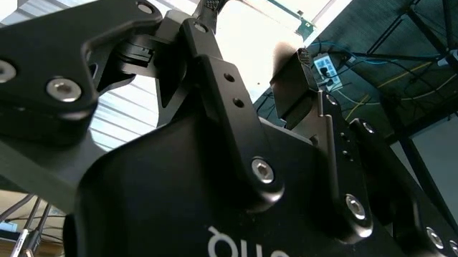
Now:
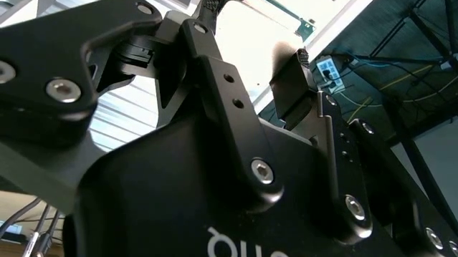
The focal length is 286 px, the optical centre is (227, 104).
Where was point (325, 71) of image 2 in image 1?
[322, 69]
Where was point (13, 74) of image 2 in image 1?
on the gripper
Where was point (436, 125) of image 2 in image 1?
[434, 123]
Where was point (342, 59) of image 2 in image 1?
[339, 56]
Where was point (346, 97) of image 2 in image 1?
[344, 94]
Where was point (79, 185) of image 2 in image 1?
on the gripper
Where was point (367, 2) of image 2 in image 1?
out of view
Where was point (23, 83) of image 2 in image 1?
on the gripper
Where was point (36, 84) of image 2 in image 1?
on the gripper
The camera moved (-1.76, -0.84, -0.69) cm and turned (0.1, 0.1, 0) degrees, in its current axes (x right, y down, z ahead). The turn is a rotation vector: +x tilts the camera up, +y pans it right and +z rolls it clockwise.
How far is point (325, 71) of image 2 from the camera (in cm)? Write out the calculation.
Same point in image 1: (322, 69)
Lens distortion: small
Corrected for the turn = (322, 69) rotated by (-0.1, -0.1, 0) degrees = (321, 70)
Parallax in x = 321 - 325 = -4 px, too small to triangulate
Depth by eye: about 127.3 cm
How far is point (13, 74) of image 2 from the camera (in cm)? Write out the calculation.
Same point in image 1: it moves with the camera, so can't triangulate
Depth by eye: about 6.0 cm
